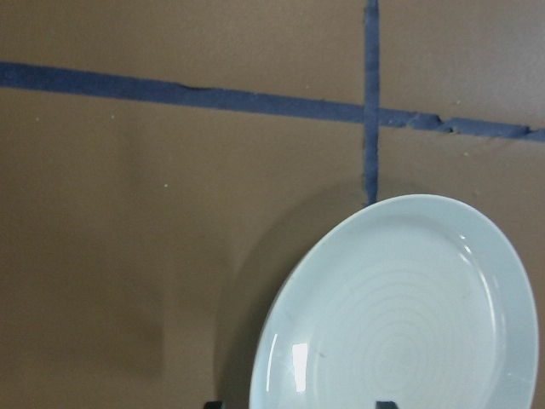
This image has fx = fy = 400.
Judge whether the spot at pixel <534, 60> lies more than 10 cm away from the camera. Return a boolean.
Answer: true
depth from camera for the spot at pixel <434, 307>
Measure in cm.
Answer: Around 22.7 cm.
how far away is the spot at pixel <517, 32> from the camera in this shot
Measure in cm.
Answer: The camera is 25.8 cm from the spot at pixel <517, 32>.
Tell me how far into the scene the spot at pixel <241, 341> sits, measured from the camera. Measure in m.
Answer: Looks like 0.187 m.
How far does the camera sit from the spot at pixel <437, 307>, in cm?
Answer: Roughly 22.8 cm from the viewpoint.
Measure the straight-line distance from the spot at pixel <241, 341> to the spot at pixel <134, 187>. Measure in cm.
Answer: 8.6 cm
